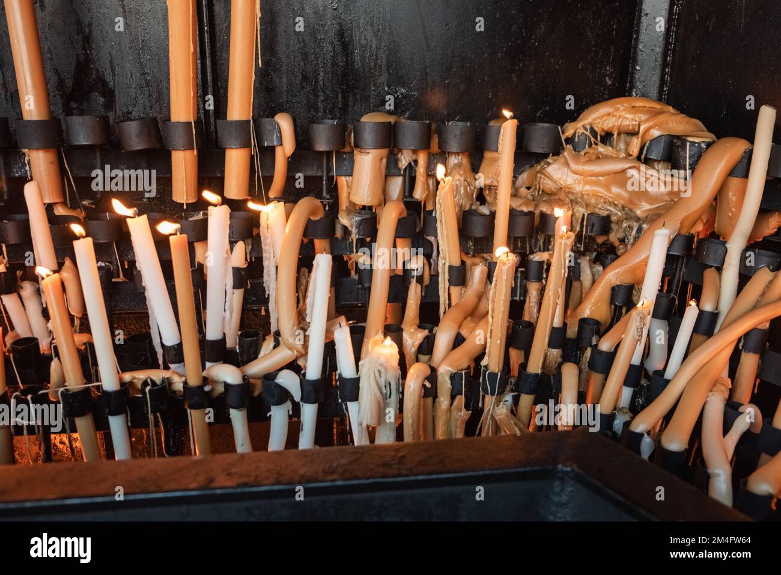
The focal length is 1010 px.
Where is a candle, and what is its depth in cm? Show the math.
Pixel: (101, 336)
Edges: (77, 224), (124, 458)
Size in pixels = sqrt((124 - 77)^2 + (458 - 224)^2) = 239 px
Actual size: about 25.4 cm
Distance = focal length * actual size / size in pixels = 1010 * 25.4 / 239 = 107.3 cm
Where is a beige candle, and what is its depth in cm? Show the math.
Pixel: (188, 328)
Edges: (174, 224), (205, 455)
Size in pixels = sqrt((205 - 174)^2 + (455 - 224)^2) = 233 px
Actual size: about 24.6 cm
Distance = focal length * actual size / size in pixels = 1010 * 24.6 / 233 = 106.6 cm
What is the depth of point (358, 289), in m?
1.266
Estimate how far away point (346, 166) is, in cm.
121.4
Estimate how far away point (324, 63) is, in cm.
125.0
